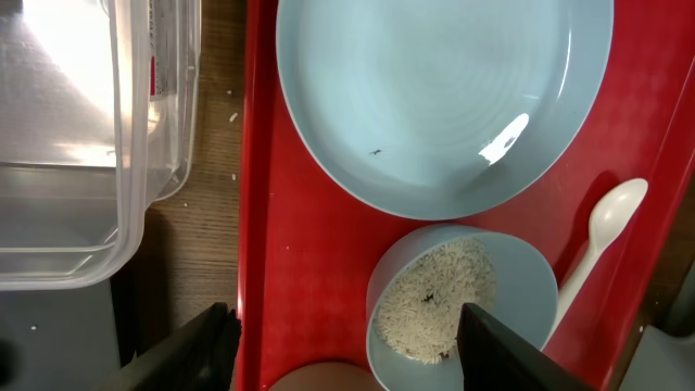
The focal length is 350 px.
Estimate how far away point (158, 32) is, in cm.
16.9
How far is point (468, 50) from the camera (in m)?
0.20
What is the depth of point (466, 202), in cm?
21.5
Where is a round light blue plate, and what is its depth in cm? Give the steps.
Location: (440, 88)
Edge pixels: (289, 109), (589, 109)
Span in the image = 589 - 289 = 300 px
Actual span ~ 17.2 cm
Depth = focal length * actual span / span in the image = 350 * 17.2 / 300 = 20.1 cm
